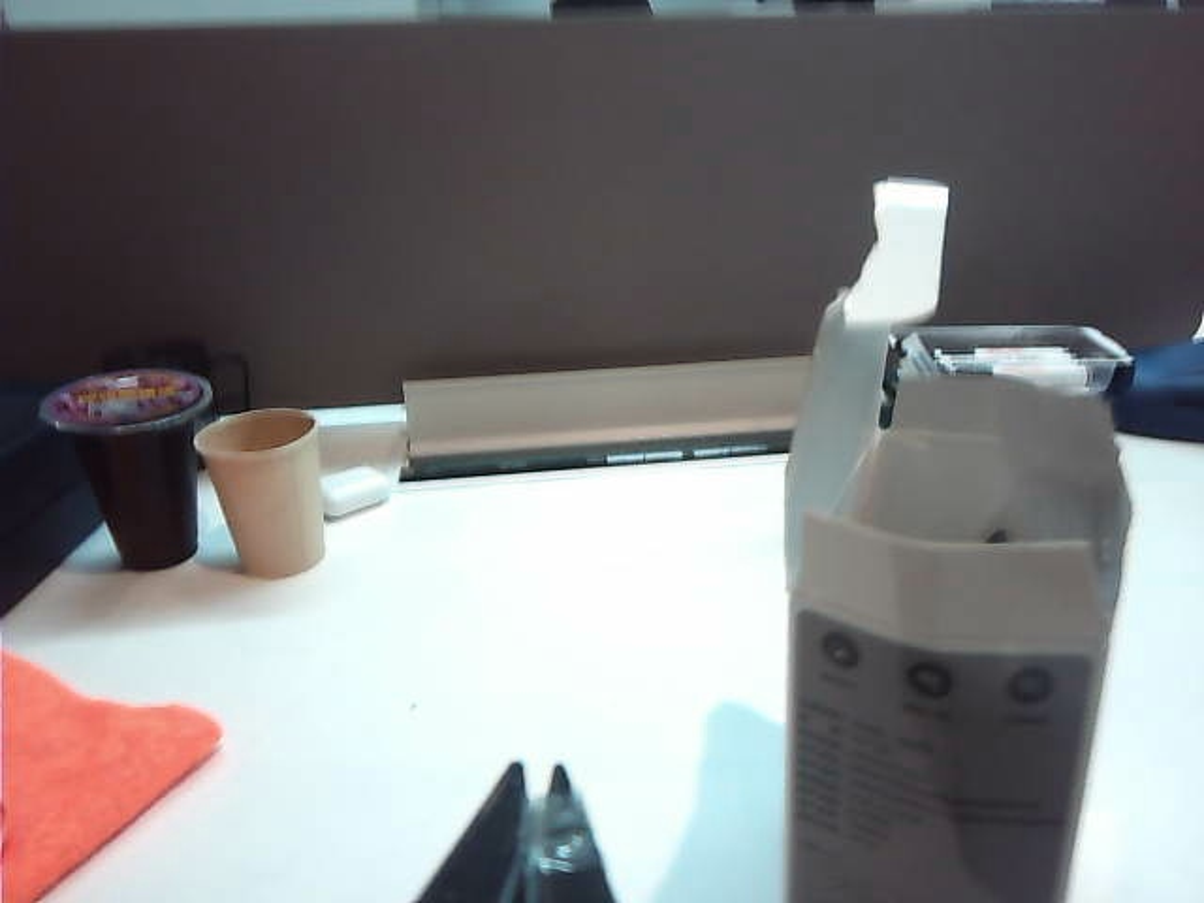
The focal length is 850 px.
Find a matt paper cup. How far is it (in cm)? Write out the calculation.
Position in the image: (264, 493)
Edges: (254, 410), (267, 579)
Size in the image = sqrt((267 - 254)**2 + (579 - 410)**2) = 169 px
True size ~ 11.4 cm
Distance from the camera = focal length * true size / size in the image = 850 * 11.4 / 169 = 57.3 cm
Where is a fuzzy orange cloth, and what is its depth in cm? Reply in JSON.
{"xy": [87, 764], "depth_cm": 38.9}
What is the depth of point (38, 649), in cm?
50.0
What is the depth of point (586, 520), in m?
0.629
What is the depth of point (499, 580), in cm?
55.6
